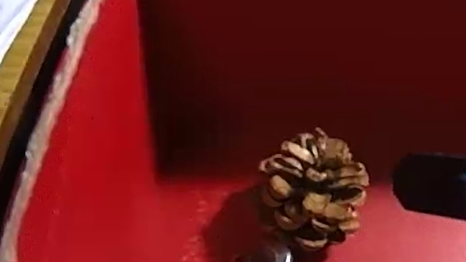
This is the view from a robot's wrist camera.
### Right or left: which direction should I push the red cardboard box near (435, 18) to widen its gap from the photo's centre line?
right

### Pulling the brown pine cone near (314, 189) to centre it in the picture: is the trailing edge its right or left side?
right

